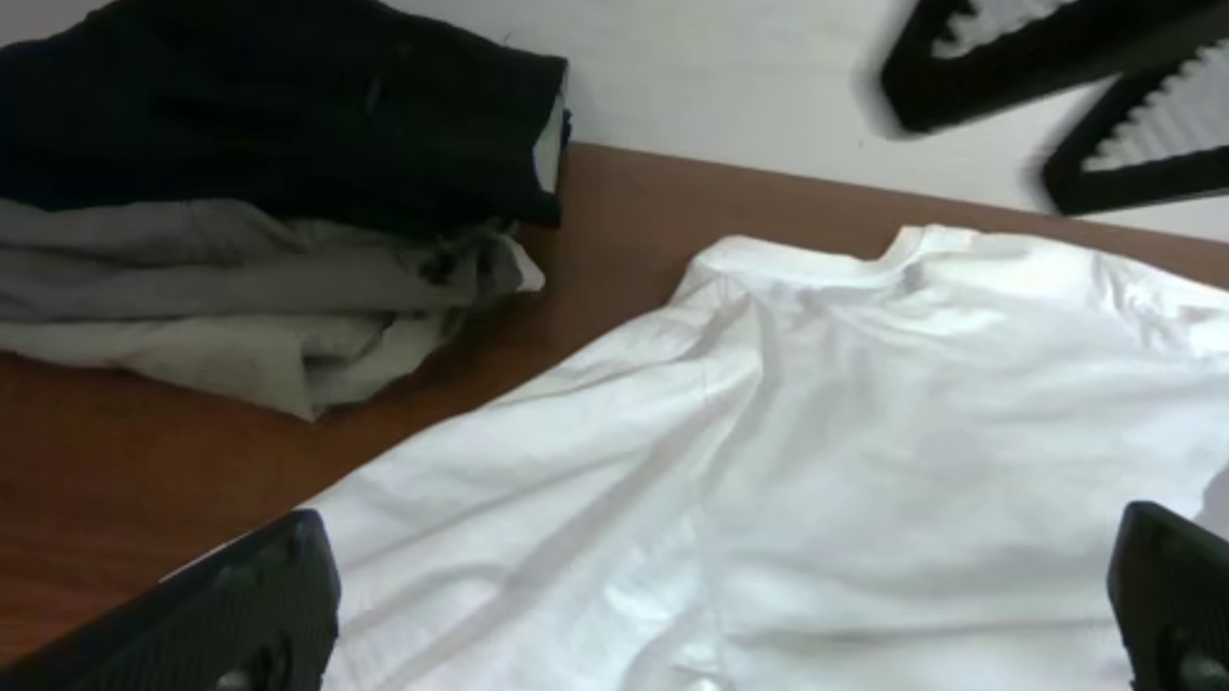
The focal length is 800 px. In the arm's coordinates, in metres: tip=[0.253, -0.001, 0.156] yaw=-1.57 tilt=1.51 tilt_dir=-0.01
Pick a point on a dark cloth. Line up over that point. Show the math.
Dark cloth: pixel (248, 87)
Going straight down, the gripper lands: below the picture
Offset right in the picture ~ -0.229 m
Offset up in the picture ~ 0.318 m
Picture right, in the arm's axes = (cos(yaw), sin(yaw)) = (cos(-1.57), sin(-1.57)) = (0.001, -1.000)
Picture up, in the arm's axes = (-sin(yaw), cos(yaw)) = (1.000, 0.001)
Move = offset right * picture right + offset up * picture up = -0.229 * (0.001, -1.000) + 0.318 * (1.000, 0.001) = (0.318, 0.229) m
Target = tip + move = (0.253, -0.001) + (0.318, 0.229) = (0.571, 0.228) m
Distance to move = sqrt(0.318**2 + 0.229**2) = 0.392 m
Already lined up (within 0.02 m)? 0.392 >= 0.02, so no
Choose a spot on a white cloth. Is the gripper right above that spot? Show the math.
White cloth: pixel (781, 512)
Going straight down, the gripper lands: below the picture
Offset right in the picture ~ 0.051 m
Offset up in the picture ~ 0.168 m
Picture right, in the arm's axes = (cos(yaw), sin(yaw)) = (cos(-1.57), sin(-1.57)) = (0.001, -1.000)
Picture up, in the arm's axes = (-sin(yaw), cos(yaw)) = (1.000, 0.001)
Move = offset right * picture right + offset up * picture up = 0.051 * (0.001, -1.000) + 0.168 * (1.000, 0.001) = (0.168, -0.051) m
Target = tip + move = (0.253, -0.001) + (0.168, -0.051) = (0.421, -0.052) m
Distance to move = sqrt(0.168**2 + (-0.051)**2) = 0.176 m
Lined up (within 0.02 m)? 0.176 >= 0.02, so no
